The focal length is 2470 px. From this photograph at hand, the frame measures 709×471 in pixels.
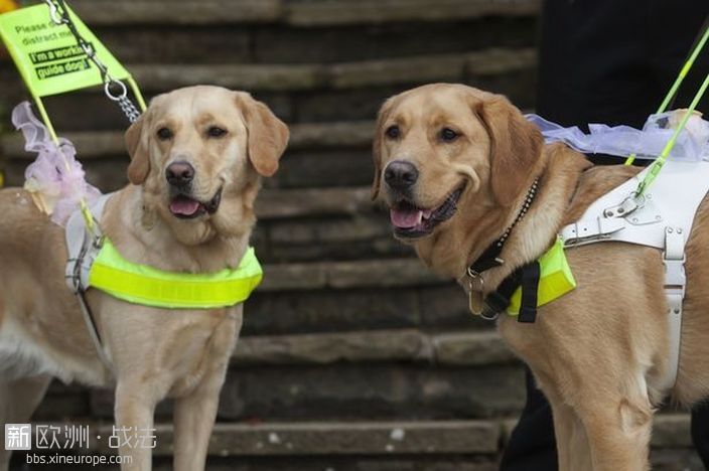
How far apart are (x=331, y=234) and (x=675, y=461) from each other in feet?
7.28

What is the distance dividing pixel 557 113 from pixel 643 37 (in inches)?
28.9

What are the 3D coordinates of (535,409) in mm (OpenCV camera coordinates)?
(683, 656, 9336)

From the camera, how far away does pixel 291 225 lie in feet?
40.3

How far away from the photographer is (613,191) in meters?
7.42

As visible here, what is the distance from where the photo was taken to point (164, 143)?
8336mm

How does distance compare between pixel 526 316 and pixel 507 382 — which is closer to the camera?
pixel 526 316

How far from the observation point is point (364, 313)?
11.8 m

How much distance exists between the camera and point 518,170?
734 centimetres

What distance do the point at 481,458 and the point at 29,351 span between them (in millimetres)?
2565

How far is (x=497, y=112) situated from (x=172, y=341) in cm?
162

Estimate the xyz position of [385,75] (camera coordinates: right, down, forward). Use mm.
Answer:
(161, -836, 12945)

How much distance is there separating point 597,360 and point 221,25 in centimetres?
639

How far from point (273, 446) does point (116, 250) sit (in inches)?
100

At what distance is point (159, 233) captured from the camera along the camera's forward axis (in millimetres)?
8492

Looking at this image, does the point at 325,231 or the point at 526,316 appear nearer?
the point at 526,316

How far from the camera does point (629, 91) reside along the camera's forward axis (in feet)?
28.9

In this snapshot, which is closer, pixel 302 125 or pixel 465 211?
pixel 465 211

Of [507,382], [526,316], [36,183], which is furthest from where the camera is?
[507,382]

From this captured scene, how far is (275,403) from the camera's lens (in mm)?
11430

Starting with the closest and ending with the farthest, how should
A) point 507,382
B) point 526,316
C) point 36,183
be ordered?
1. point 526,316
2. point 36,183
3. point 507,382

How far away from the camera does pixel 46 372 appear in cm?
935

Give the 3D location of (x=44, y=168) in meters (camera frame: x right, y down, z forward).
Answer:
(-1.12, -0.24, 8.95)
